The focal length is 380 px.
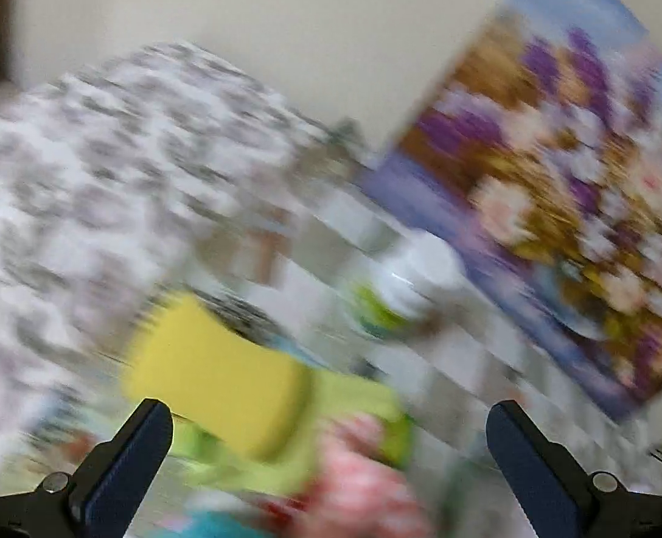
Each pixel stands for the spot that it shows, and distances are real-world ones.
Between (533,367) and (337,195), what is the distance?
337mm

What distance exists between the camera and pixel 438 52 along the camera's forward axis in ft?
1.33

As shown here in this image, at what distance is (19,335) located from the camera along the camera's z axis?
7.86 inches

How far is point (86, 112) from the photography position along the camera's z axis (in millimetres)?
336

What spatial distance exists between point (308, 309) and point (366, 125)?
302 millimetres

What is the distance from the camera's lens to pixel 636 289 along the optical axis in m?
0.38

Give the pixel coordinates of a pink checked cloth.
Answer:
[365, 493]

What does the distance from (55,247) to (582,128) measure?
533 mm

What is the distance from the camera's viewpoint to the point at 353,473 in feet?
0.55

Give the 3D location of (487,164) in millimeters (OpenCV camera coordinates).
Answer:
(178, -122, 391)

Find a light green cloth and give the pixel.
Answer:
(351, 393)

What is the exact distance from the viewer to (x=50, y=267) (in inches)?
9.37

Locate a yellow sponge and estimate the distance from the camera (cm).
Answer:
(222, 380), 20.3 cm

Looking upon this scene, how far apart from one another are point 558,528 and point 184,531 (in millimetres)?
154

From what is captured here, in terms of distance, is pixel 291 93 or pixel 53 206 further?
pixel 291 93

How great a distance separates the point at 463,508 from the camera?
0.28 m

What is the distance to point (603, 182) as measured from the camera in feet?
1.13

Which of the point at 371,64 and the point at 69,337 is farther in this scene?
the point at 371,64

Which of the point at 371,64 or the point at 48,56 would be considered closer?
the point at 371,64

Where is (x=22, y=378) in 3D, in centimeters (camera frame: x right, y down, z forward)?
(-21.6, 7.2, 18.7)
